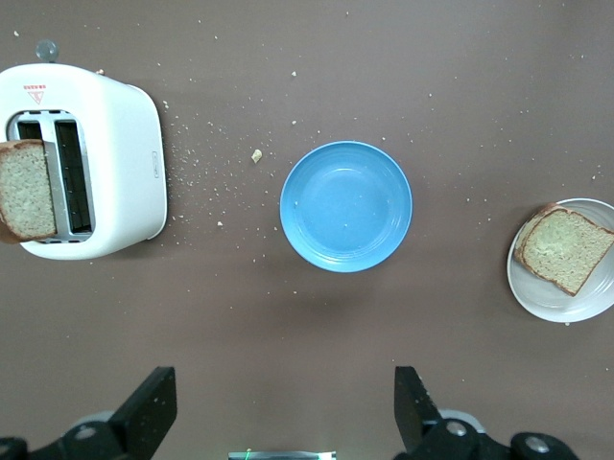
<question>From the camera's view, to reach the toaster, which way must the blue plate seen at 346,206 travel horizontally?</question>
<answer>left</answer>
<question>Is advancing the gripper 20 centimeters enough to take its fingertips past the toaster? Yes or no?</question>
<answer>no</answer>
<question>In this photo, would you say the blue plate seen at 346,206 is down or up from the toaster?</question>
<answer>down</answer>
